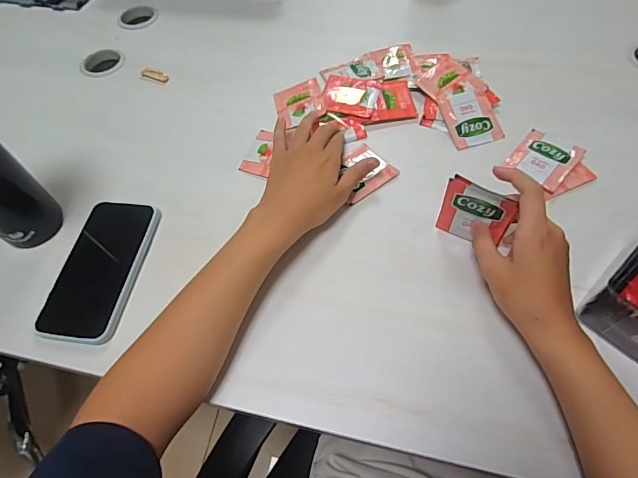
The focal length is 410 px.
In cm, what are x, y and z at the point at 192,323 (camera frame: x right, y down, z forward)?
(-11.1, 7.5, 36.4)

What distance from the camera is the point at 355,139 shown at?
52.5 centimetres

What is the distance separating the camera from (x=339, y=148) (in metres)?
0.48

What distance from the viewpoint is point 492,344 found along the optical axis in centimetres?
38.2

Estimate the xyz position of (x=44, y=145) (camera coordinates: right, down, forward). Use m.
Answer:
(-0.335, -0.115, 0.502)

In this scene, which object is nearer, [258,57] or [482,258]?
[482,258]

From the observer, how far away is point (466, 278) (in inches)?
16.41

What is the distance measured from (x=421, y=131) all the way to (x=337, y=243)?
7.75 inches

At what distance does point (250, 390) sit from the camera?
37.5cm

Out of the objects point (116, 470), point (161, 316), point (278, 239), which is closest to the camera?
point (116, 470)

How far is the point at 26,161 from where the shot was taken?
0.48 meters

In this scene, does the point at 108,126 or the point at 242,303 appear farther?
the point at 108,126

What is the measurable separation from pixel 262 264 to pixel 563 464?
11.95 inches

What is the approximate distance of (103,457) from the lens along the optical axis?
0.28 meters

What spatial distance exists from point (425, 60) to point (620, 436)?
48.9cm

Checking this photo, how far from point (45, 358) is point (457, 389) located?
404 mm

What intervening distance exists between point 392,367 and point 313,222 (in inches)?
6.37

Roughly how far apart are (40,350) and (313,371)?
27.4 cm

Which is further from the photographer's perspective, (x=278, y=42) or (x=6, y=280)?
(x=278, y=42)

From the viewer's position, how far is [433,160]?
0.50m

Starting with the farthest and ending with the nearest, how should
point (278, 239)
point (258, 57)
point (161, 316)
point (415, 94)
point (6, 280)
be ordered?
point (258, 57), point (415, 94), point (6, 280), point (278, 239), point (161, 316)

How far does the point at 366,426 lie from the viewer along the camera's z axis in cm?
36.3

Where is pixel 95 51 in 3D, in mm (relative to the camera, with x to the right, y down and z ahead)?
(-349, -293, 643)
